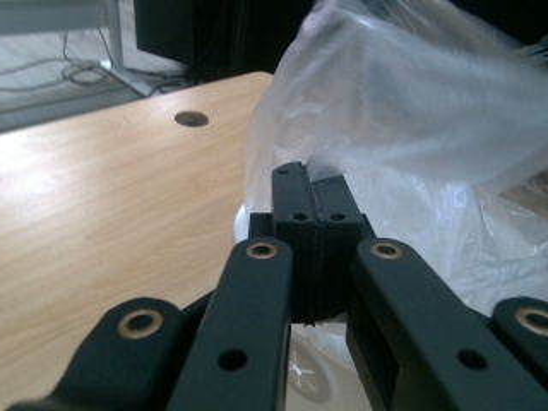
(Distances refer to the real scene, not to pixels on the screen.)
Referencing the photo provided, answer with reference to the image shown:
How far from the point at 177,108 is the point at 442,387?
0.565m

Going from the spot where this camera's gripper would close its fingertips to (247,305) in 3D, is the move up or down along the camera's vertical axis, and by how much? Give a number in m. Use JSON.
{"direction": "down", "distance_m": 0.021}

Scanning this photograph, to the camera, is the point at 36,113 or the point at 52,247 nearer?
the point at 52,247

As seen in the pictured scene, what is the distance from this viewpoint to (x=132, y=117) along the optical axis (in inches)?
20.48

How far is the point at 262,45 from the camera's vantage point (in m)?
1.574

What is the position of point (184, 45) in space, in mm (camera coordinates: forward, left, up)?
(1841, 444, 792)

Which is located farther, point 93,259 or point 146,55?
point 146,55

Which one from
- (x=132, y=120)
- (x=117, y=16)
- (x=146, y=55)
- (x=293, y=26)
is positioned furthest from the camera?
(x=146, y=55)

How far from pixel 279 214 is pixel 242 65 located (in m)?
1.682

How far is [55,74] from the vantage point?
190.8cm

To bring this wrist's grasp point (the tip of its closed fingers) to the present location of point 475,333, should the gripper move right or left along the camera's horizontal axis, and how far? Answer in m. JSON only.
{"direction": "right", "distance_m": 0.023}

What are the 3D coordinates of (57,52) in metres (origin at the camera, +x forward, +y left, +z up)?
(2.101, 1.220, 0.864)

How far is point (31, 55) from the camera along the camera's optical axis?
6.653 feet

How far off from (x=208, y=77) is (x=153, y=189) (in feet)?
5.329

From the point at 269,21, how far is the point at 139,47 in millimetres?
875

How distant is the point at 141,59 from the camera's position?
7.038 feet

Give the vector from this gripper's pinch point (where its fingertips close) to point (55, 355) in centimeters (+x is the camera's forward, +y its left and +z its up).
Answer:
(15.0, 15.7, -10.8)

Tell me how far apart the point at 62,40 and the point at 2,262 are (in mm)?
2388

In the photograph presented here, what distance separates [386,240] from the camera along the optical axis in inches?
3.22

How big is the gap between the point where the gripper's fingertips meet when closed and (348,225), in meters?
0.026

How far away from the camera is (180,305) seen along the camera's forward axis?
304mm

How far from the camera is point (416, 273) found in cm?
7.0

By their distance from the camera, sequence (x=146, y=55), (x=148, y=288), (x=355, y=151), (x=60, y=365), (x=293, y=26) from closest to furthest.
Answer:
(x=355, y=151) → (x=60, y=365) → (x=148, y=288) → (x=293, y=26) → (x=146, y=55)

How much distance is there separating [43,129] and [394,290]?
51.1cm

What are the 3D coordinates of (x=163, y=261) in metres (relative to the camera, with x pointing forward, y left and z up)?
(0.336, 0.099, -0.050)

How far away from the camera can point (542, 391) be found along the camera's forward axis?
0.147 feet
